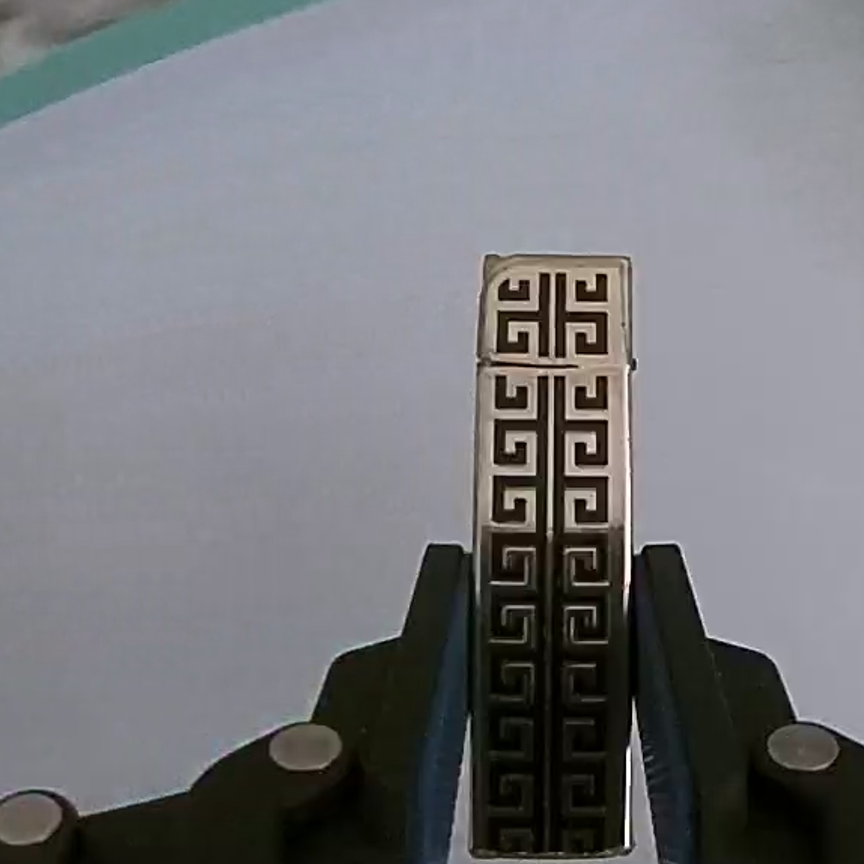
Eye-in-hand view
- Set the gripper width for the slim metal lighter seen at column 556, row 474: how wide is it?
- The slim metal lighter seen at column 556, row 474: about 0.7 inches.
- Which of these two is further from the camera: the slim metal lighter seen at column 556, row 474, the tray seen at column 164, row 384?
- I think the tray.
